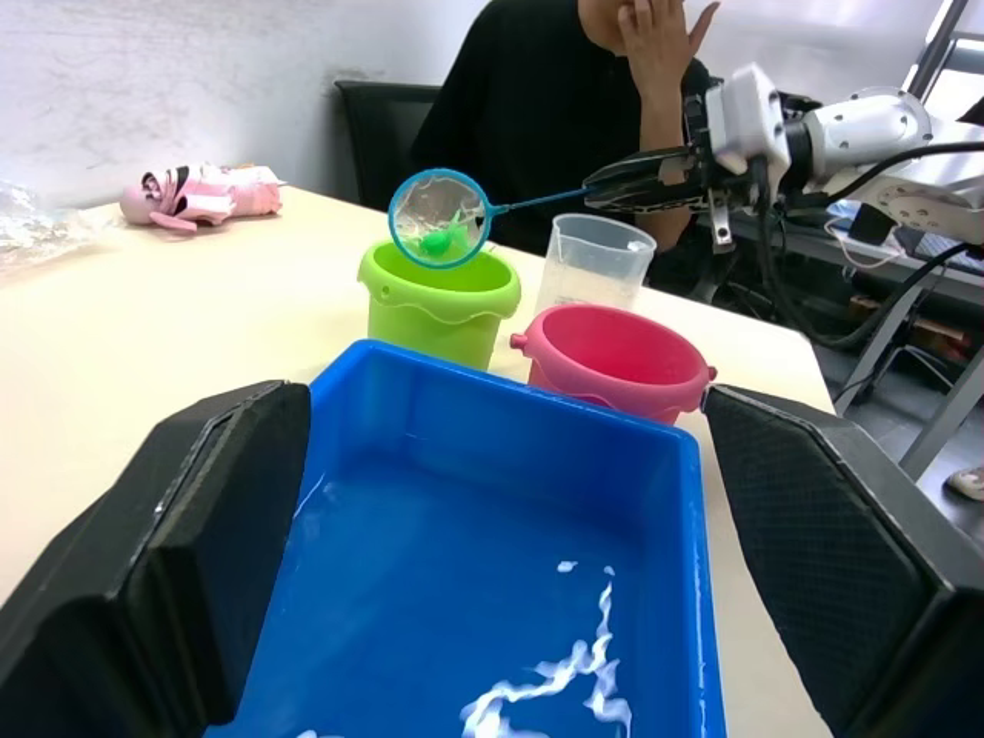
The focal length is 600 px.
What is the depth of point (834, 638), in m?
0.066
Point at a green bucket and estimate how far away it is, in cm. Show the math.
Position in the image: (446, 314)
Opposite edges: (359, 275), (506, 318)
Size in the image = sqrt((506 - 359)**2 + (318 - 275)**2) = 153 px
Physical size ~ 9.9 cm
Depth = focal length * physical size / size in the image = 600 * 9.9 / 153 = 38.8 cm
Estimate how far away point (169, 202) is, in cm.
60.7
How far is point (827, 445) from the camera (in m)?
0.070
